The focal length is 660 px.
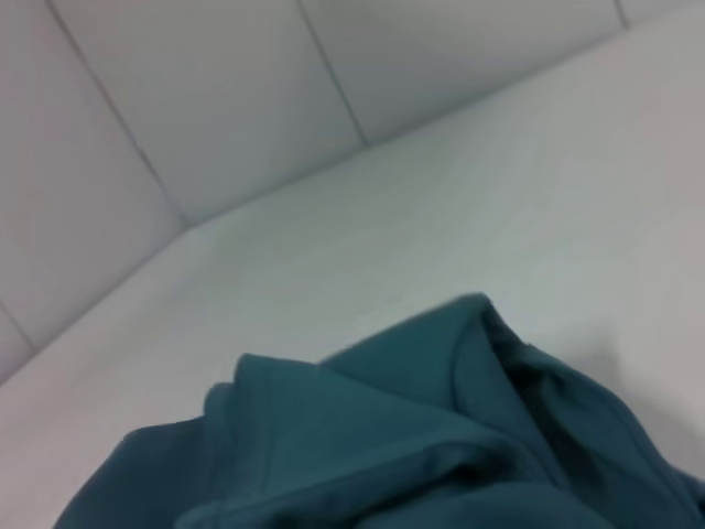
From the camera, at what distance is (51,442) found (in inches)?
21.65

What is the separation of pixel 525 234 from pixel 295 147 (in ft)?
2.325

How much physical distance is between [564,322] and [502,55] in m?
0.699

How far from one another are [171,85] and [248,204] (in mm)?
228

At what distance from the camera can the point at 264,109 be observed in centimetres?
107.1

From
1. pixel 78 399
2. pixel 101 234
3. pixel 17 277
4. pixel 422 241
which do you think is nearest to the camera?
pixel 422 241

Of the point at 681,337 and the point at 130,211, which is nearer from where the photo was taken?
the point at 681,337

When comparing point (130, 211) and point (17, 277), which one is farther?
point (130, 211)

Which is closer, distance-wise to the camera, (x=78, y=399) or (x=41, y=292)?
(x=78, y=399)

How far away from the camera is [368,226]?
0.643m

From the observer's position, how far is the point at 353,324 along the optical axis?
438 mm

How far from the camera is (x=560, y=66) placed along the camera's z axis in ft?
2.882

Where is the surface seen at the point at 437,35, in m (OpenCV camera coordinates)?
(0.110, -0.324, 0.942)

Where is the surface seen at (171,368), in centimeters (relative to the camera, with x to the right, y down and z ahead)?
(-15.7, 8.5, 56.1)

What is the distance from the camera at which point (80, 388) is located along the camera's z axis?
2.131ft

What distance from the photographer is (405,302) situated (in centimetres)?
42.7

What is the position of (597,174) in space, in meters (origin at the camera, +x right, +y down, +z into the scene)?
(0.164, -0.063, 0.463)

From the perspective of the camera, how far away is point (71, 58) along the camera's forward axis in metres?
1.112

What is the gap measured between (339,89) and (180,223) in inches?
16.02

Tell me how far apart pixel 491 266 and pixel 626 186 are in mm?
99

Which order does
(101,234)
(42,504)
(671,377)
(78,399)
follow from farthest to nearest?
(101,234), (78,399), (42,504), (671,377)

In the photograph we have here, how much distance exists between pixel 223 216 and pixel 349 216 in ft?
1.646

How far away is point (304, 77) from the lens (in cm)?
102.7
